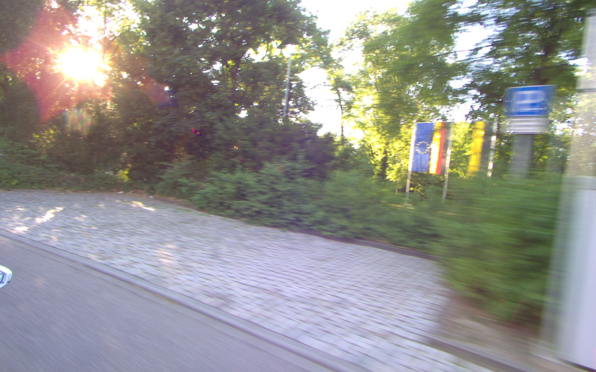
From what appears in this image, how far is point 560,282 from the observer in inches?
133

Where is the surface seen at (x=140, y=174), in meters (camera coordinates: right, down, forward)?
(-8.01, -0.94, 15.49)

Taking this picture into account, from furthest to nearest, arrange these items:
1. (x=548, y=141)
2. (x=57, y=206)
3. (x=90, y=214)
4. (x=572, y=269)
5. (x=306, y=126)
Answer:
(x=306, y=126) → (x=57, y=206) → (x=90, y=214) → (x=548, y=141) → (x=572, y=269)

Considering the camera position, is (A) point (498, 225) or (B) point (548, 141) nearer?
(A) point (498, 225)

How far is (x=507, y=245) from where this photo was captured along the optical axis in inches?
155

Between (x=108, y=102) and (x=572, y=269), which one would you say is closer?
(x=572, y=269)

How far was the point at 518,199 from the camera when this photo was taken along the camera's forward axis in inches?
150

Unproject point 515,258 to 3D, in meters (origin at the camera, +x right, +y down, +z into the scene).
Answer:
(2.88, 0.82, 4.10)

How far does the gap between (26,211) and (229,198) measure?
5.46 meters

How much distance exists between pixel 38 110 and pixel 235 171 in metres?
8.58

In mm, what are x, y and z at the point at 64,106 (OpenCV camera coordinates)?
(-9966, -3576, 12980)

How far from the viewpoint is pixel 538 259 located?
3825 millimetres

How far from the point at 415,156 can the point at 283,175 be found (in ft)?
65.8

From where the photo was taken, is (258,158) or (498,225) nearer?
(498,225)

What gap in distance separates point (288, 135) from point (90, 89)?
9.28 meters

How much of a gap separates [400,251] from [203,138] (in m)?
10.4

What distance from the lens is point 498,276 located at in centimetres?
397

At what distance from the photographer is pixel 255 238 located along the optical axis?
7690mm

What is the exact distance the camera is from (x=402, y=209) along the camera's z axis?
9398 mm

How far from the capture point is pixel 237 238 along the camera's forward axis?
24.1 feet

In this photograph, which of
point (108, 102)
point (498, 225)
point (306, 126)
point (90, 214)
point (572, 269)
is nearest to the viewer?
point (572, 269)

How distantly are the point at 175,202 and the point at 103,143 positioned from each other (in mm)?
4483

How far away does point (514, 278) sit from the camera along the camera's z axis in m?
3.92
